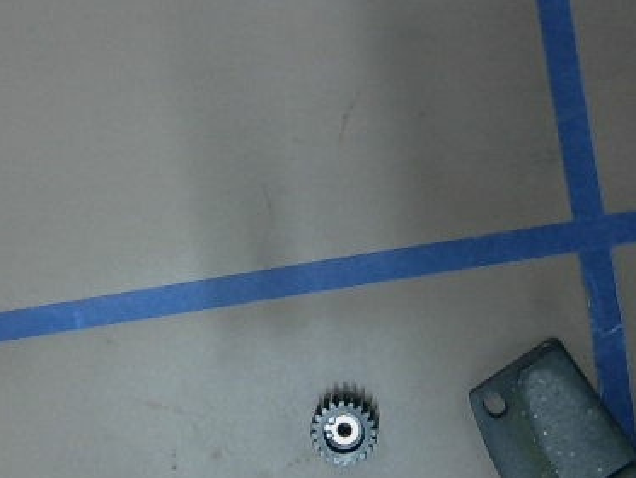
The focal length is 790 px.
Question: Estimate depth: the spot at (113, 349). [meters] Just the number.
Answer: 0.266

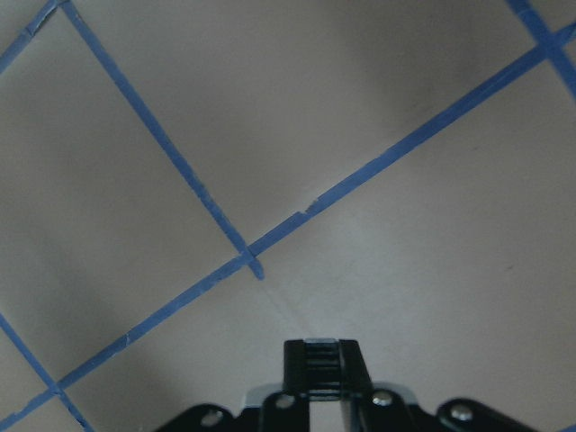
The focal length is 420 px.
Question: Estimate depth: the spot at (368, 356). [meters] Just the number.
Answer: 0.323

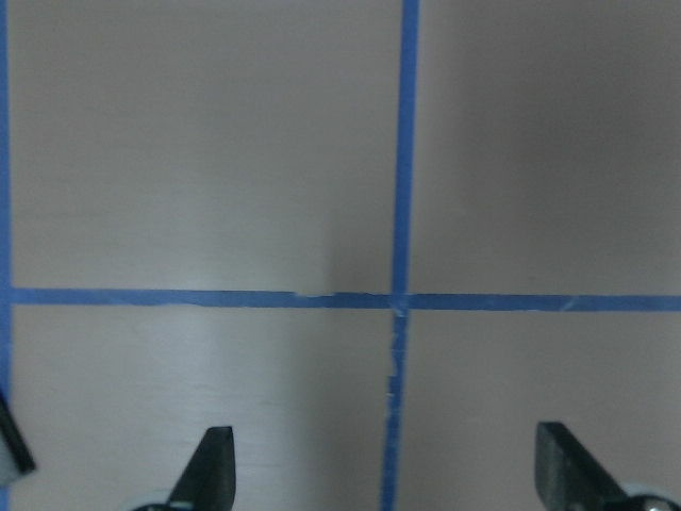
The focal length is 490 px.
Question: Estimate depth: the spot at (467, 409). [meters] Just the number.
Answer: 0.308

